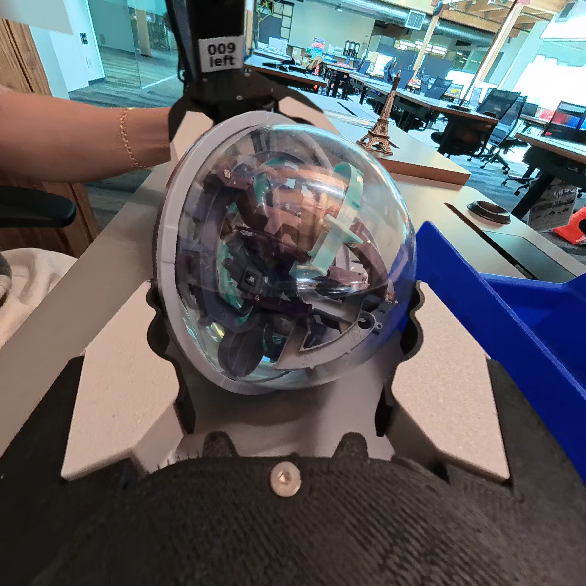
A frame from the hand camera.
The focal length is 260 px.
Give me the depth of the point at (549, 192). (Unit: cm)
about 204.3 centimetres
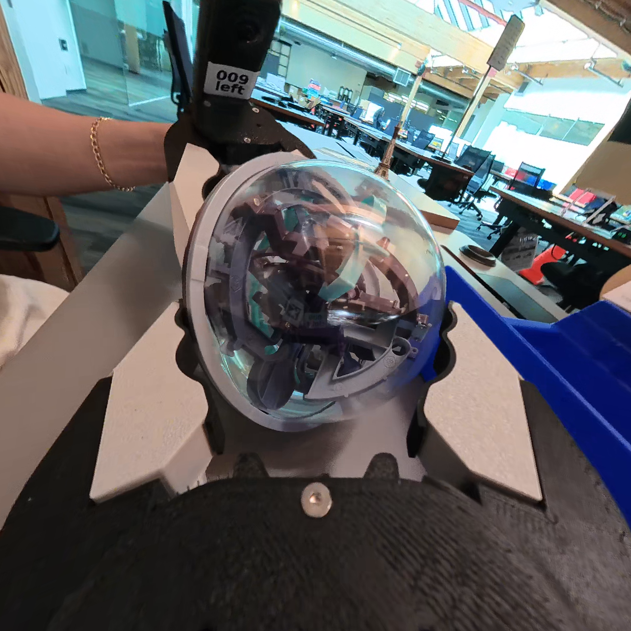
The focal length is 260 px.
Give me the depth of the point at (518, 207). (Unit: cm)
about 183.5 centimetres
